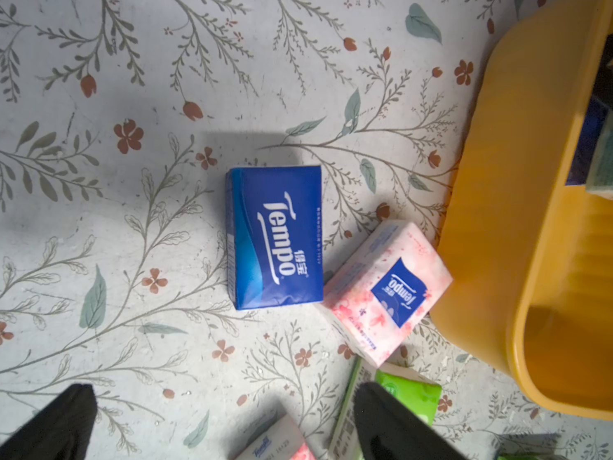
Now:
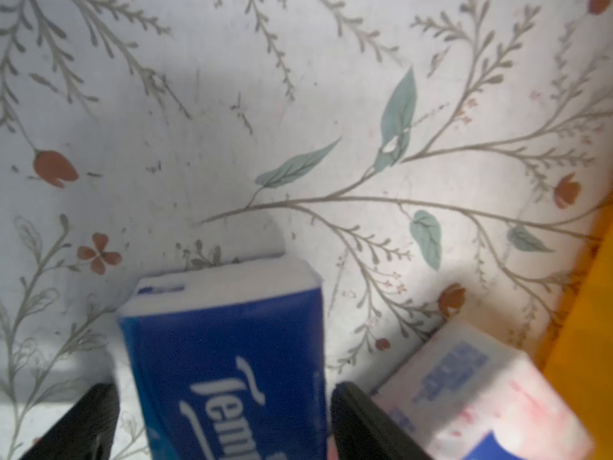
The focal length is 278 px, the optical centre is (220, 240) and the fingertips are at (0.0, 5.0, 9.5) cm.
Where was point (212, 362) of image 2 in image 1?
[273, 193]
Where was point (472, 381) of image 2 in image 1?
[391, 237]
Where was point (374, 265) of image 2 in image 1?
[342, 185]
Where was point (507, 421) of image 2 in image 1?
[407, 253]
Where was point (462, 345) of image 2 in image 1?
[387, 226]
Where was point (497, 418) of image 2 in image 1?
[402, 251]
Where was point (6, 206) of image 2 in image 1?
[166, 126]
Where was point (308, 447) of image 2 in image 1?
[314, 249]
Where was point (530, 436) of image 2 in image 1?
[419, 263]
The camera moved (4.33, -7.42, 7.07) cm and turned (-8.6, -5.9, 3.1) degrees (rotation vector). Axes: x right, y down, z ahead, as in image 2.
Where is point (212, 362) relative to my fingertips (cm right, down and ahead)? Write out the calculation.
In image 1: (273, 193)
Lens distortion: small
Corrected for the turn = (273, 193) rotated by (8.6, 5.9, -3.1) degrees = (302, 143)
Parallax in y = 143 - 362 = -219 px
Pixels from centre = 143 - 240 = -97 px
Depth = (focal length * move down - pixels from centre * move ahead) / parallax = (278 * (-7.42) - (-97) * 7.07) / (-219) = (-2062.76 - (-685.79)) / (-219) = -1376.97 / (-219) = 6.3 cm
Right of the camera = (x - centre x) * depth / focal length = (212 - 220) * 6.3 / 278 = -0.2 cm
Down from the camera = (y - centre y) * depth / focal length = (362 - 240) * 6.3 / 278 = 2.8 cm
Offset = (right, down, depth) - fingertips = (-0.2, 2.8, 6.3) - (0.0, 5.0, 9.5) = (-0.2, -2.2, -3.2) cm
Between the fingers? no
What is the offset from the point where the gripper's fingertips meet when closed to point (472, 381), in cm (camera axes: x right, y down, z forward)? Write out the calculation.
In image 1: (391, 237)
Lens distortion: small
Corrected for the turn = (391, 237) rotated by (8.6, 5.9, -3.1) degrees = (435, 182)
Parallax in y = 182 - 381 = -199 px
Pixels from centre = 182 - 240 = -58 px
Depth = (focal length * move down - pixels from centre * move ahead) / parallax = (278 * (-7.42) - (-58) * 7.07) / (-199) = (-2062.76 - (-410.06)) / (-199) = -1652.7 / (-199) = 8.3 cm
Right of the camera ~ 7.6 cm
Down from the camera ~ 4.0 cm
Offset = (right, down, depth) - fingertips = (7.6, 4.0, 8.3) - (0.0, 5.0, 9.5) = (7.6, -1.0, -1.2) cm
Between the fingers? no
